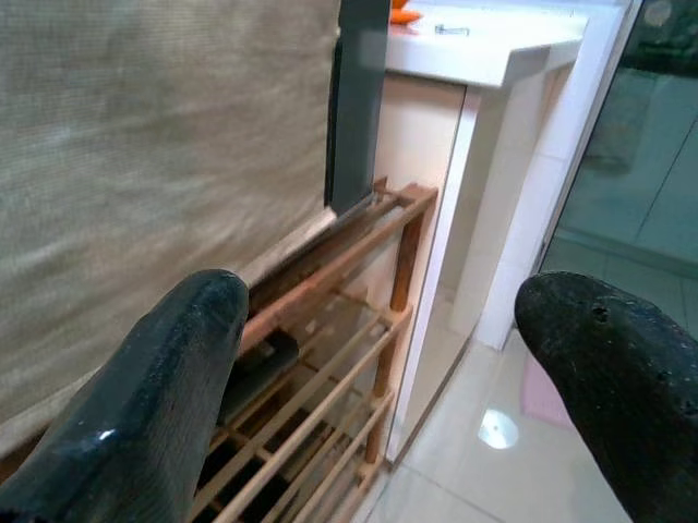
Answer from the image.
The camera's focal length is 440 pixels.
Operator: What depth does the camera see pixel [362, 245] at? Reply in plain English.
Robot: About 41.8 cm.
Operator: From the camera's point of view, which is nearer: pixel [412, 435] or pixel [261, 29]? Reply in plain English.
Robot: Going with pixel [261, 29].
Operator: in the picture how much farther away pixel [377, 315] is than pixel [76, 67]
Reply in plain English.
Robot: About 48.1 cm further away.
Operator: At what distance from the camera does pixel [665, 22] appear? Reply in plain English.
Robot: Depth: 92.0 cm.
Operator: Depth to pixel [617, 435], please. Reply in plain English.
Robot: Roughly 7.3 cm from the viewpoint.
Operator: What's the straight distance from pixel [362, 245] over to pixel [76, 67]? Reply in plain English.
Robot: Straight line: 28.6 cm.
